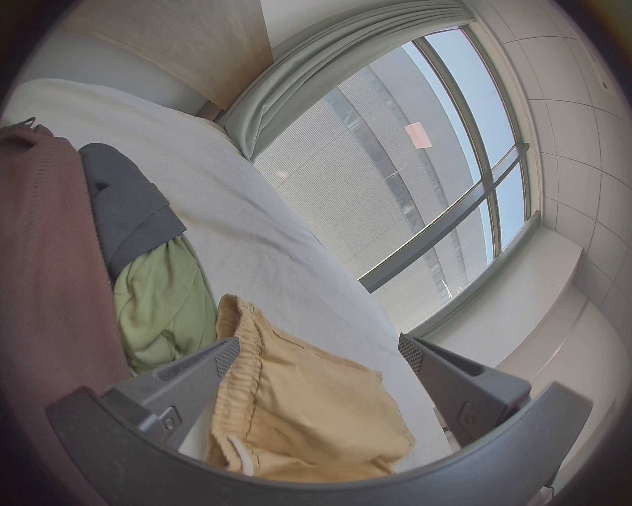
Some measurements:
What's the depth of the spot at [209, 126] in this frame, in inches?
21.7 in
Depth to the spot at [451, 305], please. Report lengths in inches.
59.5 in
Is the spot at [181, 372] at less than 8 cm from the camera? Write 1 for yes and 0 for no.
1
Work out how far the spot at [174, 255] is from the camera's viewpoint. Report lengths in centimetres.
13.0 cm
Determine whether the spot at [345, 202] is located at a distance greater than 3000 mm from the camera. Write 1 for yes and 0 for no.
0
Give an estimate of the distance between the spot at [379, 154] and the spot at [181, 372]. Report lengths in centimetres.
128.8 cm
